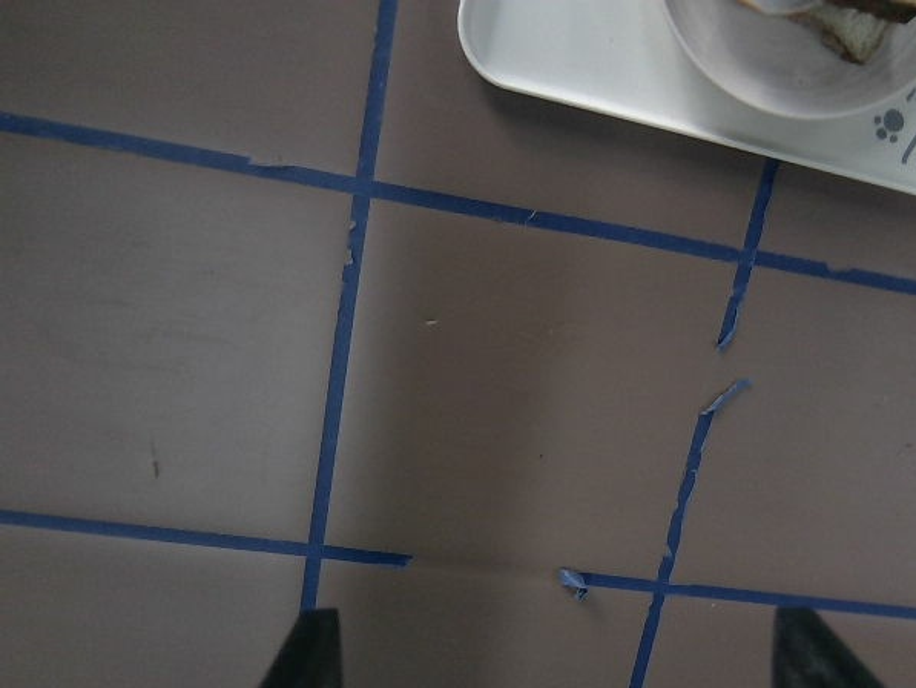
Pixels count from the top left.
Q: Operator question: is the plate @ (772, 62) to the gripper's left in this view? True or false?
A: false
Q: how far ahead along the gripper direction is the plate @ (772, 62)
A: 293 mm ahead.
